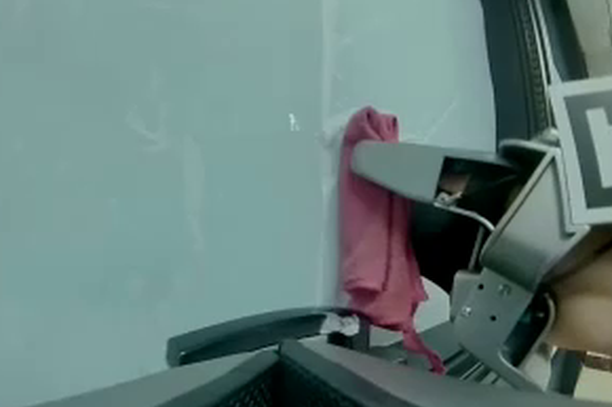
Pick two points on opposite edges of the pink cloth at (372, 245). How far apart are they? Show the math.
True size: about 4.8 cm
Endpoints: (339, 252), (408, 239)
Size in the image = sqrt((408 - 339)^2 + (252 - 239)^2) = 70 px
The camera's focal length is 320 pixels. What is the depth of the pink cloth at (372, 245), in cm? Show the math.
Depth = focal length * true size / size in the image = 320 * 4.8 / 70 = 21.9 cm
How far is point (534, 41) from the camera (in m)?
0.419
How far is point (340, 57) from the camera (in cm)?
25.6
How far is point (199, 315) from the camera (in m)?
0.179
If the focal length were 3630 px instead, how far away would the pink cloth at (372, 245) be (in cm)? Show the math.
Depth = focal length * true size / size in the image = 3630 * 4.8 / 70 = 248.9 cm
